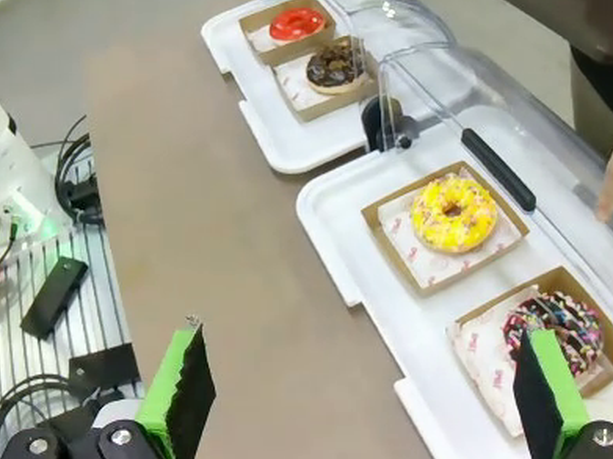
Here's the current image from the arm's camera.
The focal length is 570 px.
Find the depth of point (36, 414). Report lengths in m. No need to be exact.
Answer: 0.75 m
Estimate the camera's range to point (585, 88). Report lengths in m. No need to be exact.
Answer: 0.94 m
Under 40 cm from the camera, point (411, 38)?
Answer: Nope
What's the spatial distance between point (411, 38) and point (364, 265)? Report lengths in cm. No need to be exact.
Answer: 26 cm
